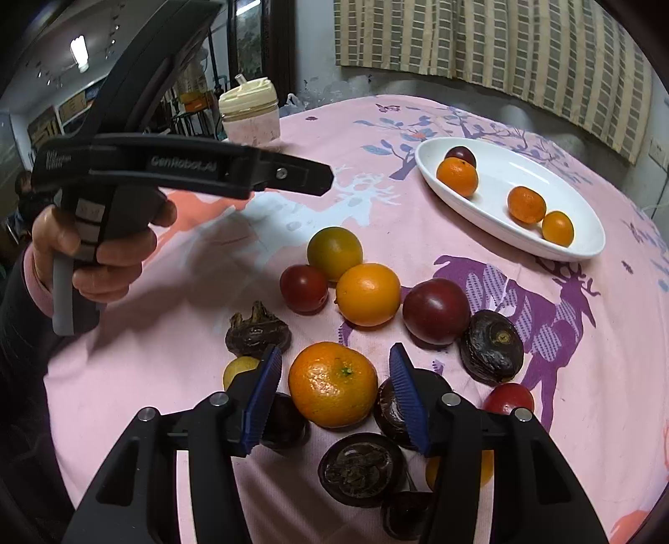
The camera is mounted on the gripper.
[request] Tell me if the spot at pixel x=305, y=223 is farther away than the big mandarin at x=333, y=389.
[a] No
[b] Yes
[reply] [b]
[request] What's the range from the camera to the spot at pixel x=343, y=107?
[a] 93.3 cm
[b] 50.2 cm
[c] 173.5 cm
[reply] [b]
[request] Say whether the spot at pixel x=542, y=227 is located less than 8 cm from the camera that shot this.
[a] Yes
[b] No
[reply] [b]
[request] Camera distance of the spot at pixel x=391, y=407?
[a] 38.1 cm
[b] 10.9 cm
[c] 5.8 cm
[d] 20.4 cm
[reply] [b]
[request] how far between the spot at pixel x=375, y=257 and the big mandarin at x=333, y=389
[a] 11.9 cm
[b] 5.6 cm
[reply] [a]
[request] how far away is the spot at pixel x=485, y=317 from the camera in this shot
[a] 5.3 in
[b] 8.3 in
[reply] [a]
